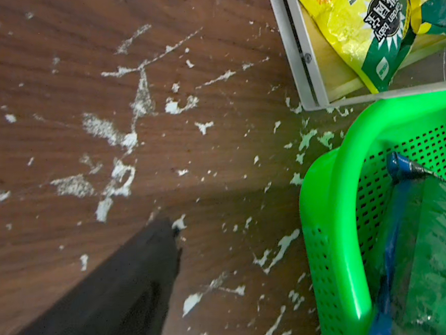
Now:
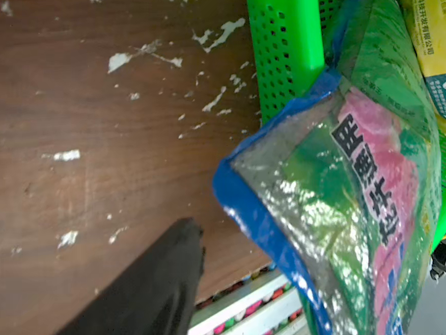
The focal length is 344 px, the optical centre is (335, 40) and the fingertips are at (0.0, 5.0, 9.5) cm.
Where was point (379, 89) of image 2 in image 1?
[436, 315]
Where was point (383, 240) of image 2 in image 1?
out of view
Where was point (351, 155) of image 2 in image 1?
out of view
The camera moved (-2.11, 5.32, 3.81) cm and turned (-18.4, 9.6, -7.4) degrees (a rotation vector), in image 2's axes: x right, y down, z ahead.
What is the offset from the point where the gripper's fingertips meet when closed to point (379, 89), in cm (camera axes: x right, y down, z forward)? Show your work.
Same point in image 1: (436, 315)
Lens distortion: small, but non-square pixels can throw off triangulation
Estimated depth ≈ 17.9 cm
Right of the camera ≈ 2.3 cm
Down from the camera ≈ 2.4 cm
From the fingertips = (right, down, depth) - fingertips = (2.3, 2.4, 17.9) - (0.0, 5.0, 9.5) = (2.3, -2.6, 8.4) cm
Between the fingers? no
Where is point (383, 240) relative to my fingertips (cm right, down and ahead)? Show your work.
Same point in image 1: out of view, so can't triangulate
Estimated depth ≈ 13.8 cm
Right of the camera ≈ 1.9 cm
Down from the camera ≈ 7.5 cm
From the fingertips = (right, down, depth) - fingertips = (1.9, 7.5, 13.8) - (0.0, 5.0, 9.5) = (1.9, 2.5, 4.3) cm
Between the fingers? no
